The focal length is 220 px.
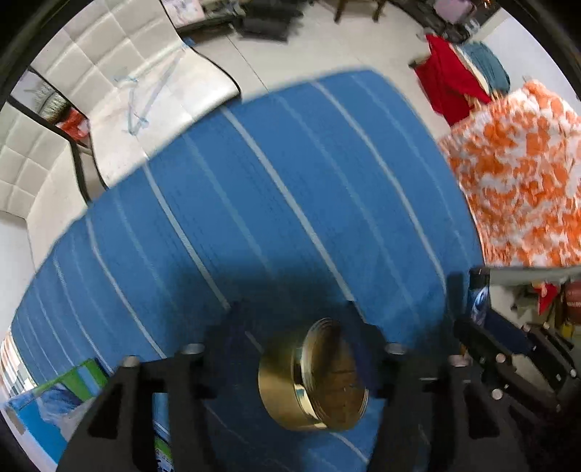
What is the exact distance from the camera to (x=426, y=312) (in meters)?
0.146

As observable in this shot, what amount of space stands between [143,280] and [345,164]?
163 millimetres

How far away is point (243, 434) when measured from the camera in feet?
0.449

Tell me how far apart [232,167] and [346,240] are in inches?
3.47

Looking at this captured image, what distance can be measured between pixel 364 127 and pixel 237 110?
0.093 m

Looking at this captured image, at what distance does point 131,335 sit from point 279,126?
0.192 metres

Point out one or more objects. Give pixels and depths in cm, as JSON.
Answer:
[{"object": "lighter", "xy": [478, 294], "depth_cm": 11.5}, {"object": "round gold tin", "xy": [312, 378], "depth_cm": 7.9}, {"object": "blue striped tablecloth", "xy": [291, 174], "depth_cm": 13.8}]

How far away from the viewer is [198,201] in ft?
0.438

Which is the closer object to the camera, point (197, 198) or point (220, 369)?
point (220, 369)

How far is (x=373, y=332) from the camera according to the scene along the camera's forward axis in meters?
0.081

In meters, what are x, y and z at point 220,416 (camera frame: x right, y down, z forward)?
(-0.059, 0.140, 0.136)

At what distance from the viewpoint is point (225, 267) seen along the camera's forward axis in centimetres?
13.6

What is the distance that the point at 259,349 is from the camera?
138mm

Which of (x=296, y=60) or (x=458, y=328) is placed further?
(x=296, y=60)

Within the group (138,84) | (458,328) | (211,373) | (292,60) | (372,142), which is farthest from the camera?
(292,60)

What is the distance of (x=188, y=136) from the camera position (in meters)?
0.132

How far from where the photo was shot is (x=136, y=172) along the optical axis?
5.07 inches

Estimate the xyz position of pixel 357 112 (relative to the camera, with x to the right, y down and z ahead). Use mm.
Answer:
(48, -101, 141)
